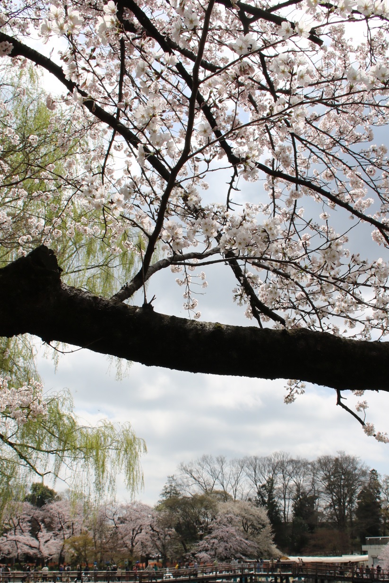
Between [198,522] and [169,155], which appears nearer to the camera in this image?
[169,155]

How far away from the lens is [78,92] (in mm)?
3432

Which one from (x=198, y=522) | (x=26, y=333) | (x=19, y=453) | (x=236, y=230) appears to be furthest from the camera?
(x=198, y=522)

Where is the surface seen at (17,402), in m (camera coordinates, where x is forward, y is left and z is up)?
(6.94, 2.25, -1.42)

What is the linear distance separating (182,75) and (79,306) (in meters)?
2.09

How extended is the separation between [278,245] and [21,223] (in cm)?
314

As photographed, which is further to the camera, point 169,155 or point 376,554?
point 376,554

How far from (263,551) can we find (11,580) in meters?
18.1

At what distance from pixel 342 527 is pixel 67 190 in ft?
148

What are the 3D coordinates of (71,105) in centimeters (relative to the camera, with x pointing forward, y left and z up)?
(429, 92, 138)

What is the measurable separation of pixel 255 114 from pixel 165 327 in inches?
95.0

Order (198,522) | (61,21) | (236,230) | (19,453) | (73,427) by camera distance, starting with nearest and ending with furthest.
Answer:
1. (61,21)
2. (236,230)
3. (19,453)
4. (73,427)
5. (198,522)

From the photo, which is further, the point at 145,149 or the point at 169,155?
the point at 169,155

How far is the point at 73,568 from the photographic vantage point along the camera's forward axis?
111 ft

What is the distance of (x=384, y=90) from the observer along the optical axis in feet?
10.2

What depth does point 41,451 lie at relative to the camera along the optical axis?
29.7 feet

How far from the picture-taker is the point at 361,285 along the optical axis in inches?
124

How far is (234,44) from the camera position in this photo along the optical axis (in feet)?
7.66

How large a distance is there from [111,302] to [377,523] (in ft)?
158

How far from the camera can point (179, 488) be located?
4124cm

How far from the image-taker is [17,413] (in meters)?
6.23

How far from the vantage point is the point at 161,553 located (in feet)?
123

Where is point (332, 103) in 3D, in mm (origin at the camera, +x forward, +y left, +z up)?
(2962, -710, 965)
